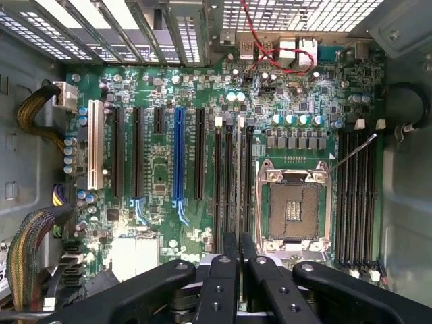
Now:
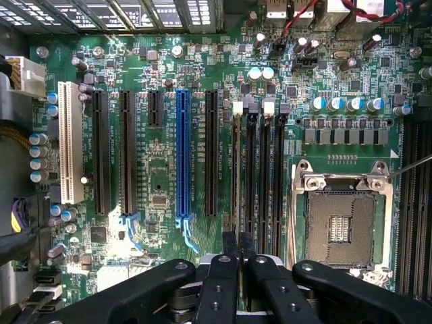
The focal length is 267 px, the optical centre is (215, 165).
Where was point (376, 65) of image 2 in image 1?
[318, 92]
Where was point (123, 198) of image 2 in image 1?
[133, 186]
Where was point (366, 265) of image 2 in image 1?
[313, 238]
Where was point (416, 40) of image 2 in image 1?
[345, 76]
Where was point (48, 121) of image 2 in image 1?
[78, 128]
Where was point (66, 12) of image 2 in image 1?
[94, 49]
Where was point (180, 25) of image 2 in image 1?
[178, 61]
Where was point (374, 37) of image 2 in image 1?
[314, 74]
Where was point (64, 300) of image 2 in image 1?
[84, 265]
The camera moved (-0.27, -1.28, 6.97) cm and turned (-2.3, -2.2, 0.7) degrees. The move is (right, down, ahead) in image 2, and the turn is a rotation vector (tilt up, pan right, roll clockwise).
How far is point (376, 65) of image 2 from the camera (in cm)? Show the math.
Match in image 1: (318, 92)
Lens distortion: small
With the camera's turn undone = (318, 92) rotated by (2.3, 2.2, -0.7) degrees = (330, 78)
Disparity in x = 330 - 376 = -46 px
Pixels from centre = 330 - 215 = 115 px
Depth = (focal length * move right - pixels from centre * move ahead) / disparity = (267 * (-0.27) - 115 * 6.97) / (-46) = (-72.09 - 801.55) / (-46) = -873.64 / (-46) = 19.0 cm
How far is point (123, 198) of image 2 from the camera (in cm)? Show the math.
Match in image 1: (133, 186)
Lens distortion: small
With the camera's turn undone = (133, 186) rotated by (2.3, 2.2, -0.7) degrees = (144, 176)
Disparity in y = 176 - 198 = -22 px
Pixels from centre = 176 - 165 = 11 px
Depth = (focal length * move down - pixels from centre * move ahead) / disparity = (267 * (-1.28) - 11 * 6.97) / (-22) = (-341.76 - 76.67) / (-22) = -418.43 / (-22) = 19.0 cm
